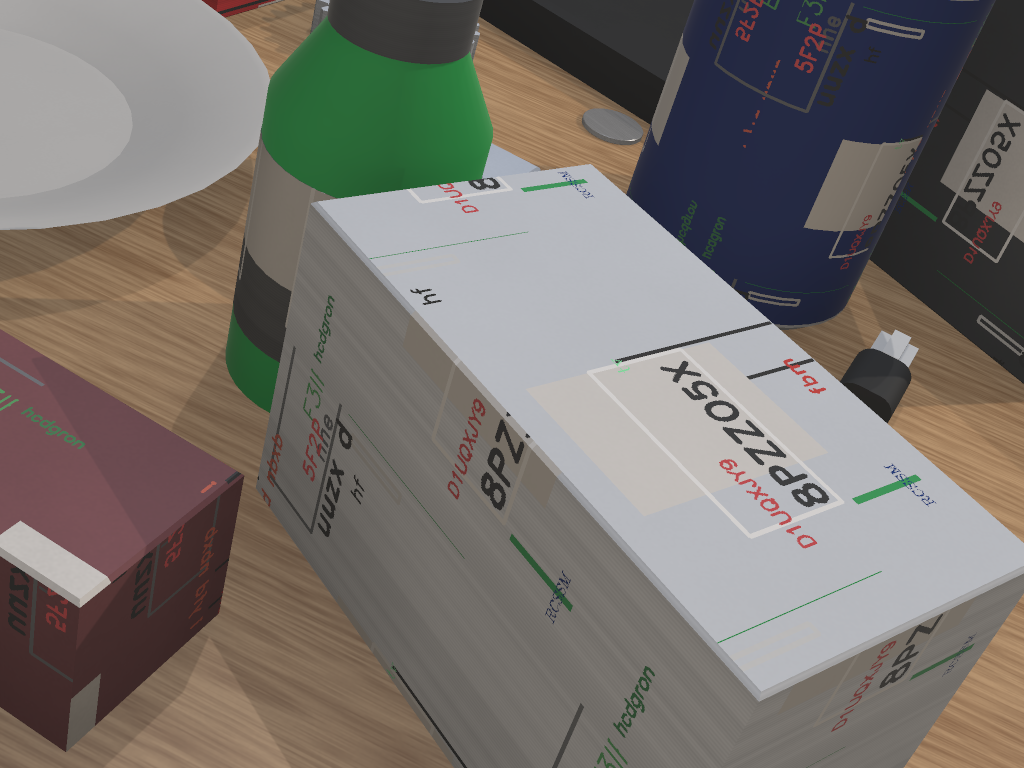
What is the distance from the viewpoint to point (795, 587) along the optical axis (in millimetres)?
203

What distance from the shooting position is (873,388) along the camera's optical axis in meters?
0.37

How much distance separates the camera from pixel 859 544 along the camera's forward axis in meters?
0.21

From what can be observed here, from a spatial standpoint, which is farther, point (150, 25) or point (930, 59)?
point (150, 25)

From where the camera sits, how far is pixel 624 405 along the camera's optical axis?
22.8cm

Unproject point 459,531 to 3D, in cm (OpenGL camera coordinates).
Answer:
(-0.9, -2.5, -23.5)

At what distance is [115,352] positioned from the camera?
32.0 centimetres

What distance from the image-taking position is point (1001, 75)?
399 mm

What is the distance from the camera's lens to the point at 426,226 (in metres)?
0.26

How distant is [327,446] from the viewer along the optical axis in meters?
0.27

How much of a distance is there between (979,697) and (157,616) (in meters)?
0.18

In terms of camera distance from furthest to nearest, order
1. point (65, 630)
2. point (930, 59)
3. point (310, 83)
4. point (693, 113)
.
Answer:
point (693, 113), point (930, 59), point (310, 83), point (65, 630)

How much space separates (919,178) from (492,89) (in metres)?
0.15

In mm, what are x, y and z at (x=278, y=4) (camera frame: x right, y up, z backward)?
(-82, 134, -488)

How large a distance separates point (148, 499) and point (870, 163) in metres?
0.22

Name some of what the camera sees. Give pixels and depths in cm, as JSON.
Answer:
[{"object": "coin", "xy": [612, 126], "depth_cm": 47.5}]

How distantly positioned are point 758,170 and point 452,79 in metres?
0.12

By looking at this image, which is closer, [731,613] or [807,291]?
[731,613]
